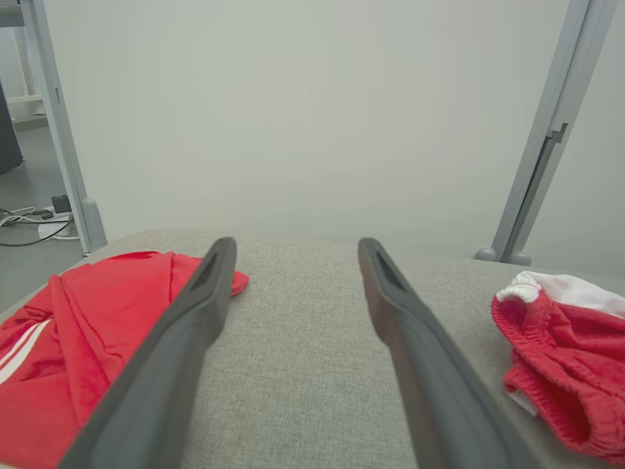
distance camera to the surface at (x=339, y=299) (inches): 12.0
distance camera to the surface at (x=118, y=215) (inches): 31.9
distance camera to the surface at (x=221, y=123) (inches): 25.6
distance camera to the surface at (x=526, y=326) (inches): 8.8
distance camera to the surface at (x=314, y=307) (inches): 11.5
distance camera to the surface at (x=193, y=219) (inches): 30.4
